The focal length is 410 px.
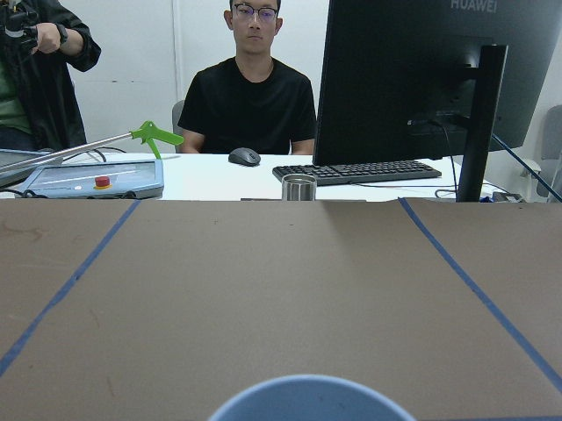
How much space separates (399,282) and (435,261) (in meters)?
0.07

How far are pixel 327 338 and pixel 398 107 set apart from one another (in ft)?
1.58

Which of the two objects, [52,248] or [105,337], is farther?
[52,248]

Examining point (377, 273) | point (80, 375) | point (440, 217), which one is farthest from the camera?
point (440, 217)

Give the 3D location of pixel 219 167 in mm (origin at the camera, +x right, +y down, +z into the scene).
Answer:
(-174, -115, 1135)

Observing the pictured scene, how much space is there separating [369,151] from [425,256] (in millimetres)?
286

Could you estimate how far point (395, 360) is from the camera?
1.014 feet

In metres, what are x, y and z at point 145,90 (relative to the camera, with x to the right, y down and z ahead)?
(-0.803, -0.696, 2.384)

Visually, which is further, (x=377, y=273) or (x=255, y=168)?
(x=255, y=168)

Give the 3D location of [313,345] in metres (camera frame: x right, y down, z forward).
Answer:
(0.025, 0.109, 0.324)

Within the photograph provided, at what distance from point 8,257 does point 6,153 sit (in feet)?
2.72

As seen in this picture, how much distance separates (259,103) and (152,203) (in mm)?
931

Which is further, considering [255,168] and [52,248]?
[255,168]

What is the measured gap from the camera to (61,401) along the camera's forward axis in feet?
0.87

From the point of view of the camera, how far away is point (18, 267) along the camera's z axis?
0.42m

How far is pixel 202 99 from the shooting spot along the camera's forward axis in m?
1.46

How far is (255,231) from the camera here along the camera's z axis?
52.0cm

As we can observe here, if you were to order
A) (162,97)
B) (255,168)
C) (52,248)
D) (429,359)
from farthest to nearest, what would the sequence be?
(162,97), (255,168), (52,248), (429,359)

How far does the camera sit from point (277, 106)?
145.7cm

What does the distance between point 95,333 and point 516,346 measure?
1.121ft

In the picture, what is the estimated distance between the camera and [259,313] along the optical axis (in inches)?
14.18

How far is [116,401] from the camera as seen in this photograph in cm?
26.6

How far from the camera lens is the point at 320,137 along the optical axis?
66.4 cm
